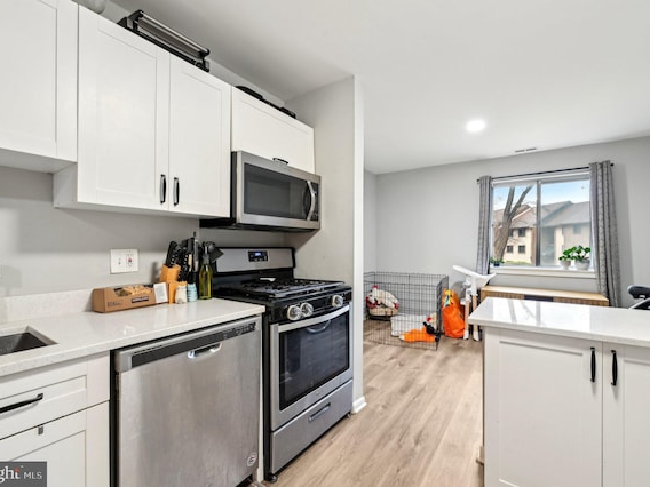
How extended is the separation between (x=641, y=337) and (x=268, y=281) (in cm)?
190

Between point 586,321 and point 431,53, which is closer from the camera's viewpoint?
point 586,321

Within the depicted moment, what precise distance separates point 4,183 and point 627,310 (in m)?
3.05

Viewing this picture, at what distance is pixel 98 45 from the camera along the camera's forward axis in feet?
4.40

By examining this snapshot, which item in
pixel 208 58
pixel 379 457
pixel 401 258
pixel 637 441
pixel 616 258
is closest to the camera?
pixel 637 441

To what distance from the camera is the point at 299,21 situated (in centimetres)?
174

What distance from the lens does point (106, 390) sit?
43.0 inches

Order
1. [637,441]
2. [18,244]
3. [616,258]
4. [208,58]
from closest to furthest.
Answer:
[637,441] < [18,244] < [208,58] < [616,258]

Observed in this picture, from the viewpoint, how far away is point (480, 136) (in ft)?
11.5

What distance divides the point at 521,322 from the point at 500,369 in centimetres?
25

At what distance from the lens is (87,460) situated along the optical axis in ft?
3.42

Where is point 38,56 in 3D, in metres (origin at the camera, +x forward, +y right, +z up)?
(1.19, -1.07, 0.70)

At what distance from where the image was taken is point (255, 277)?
89.3 inches

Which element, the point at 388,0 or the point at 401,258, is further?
the point at 401,258

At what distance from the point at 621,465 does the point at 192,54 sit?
280 cm

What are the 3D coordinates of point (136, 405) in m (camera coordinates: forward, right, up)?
(1.13, -0.68, -0.58)

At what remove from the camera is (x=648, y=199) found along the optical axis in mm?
3391

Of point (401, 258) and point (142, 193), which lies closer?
point (142, 193)

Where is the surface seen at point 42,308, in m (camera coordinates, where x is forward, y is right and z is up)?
(1.42, -1.27, -0.29)

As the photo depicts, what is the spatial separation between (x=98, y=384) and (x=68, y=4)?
147 centimetres

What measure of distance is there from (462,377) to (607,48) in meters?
2.70

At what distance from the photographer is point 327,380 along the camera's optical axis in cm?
196

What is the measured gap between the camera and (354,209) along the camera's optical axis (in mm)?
2230
